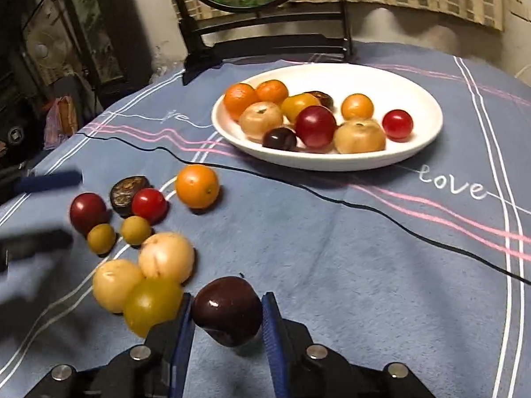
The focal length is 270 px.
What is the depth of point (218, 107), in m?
0.289
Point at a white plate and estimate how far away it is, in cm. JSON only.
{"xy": [416, 144], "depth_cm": 16.8}
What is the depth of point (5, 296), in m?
0.229
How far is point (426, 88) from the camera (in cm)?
26.8
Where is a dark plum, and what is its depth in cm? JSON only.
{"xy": [227, 317], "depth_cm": 10.5}
